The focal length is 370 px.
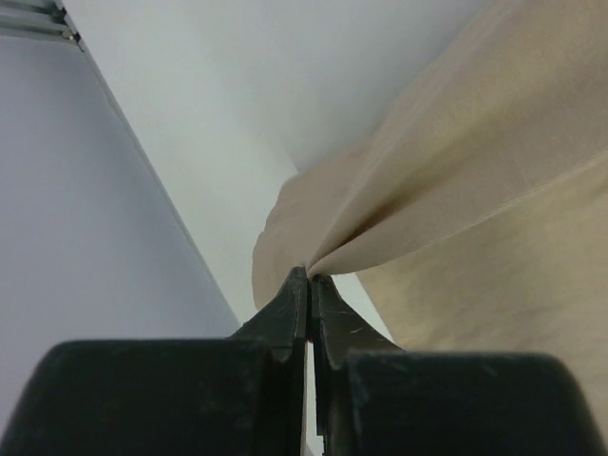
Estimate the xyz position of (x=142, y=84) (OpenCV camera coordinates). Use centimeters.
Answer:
(-15.7, -13.6, 34.6)

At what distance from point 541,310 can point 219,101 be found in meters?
0.29

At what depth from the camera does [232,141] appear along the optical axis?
1.033ft

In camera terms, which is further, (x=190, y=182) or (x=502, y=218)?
(x=190, y=182)

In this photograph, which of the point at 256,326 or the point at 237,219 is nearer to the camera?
the point at 256,326

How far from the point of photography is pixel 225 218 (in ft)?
1.13

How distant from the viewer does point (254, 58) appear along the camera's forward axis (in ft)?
0.93

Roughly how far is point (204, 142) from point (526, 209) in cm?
25.8

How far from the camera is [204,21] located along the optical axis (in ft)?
0.96

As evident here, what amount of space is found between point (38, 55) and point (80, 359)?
49.1 centimetres

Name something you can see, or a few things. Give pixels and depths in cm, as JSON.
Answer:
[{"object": "cloth", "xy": [456, 190], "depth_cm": 18.6}]

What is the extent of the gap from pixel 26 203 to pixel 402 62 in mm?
340

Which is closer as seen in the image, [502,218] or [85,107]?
[502,218]

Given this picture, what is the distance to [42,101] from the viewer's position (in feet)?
1.24

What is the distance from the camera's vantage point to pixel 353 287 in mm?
301

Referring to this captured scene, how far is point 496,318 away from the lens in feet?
0.84

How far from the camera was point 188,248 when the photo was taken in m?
0.42

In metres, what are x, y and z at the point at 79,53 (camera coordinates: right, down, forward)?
(-0.263, -0.201, 0.421)
